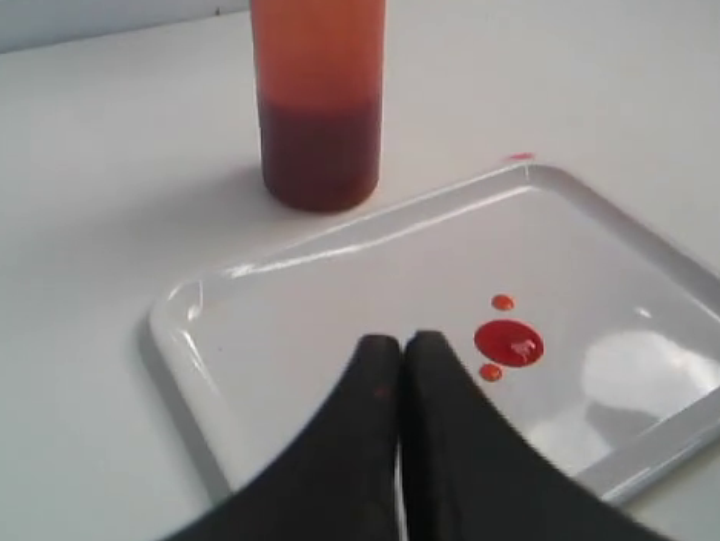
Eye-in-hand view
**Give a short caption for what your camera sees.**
Red drops on a white tray

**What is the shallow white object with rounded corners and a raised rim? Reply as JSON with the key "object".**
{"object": "tray"}

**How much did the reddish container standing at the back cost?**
I can't tell what the container cost just from looking at it.

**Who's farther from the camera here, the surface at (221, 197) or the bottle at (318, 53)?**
surface at (221, 197)

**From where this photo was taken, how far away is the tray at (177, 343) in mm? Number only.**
344

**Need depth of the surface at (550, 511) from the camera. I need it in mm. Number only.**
69

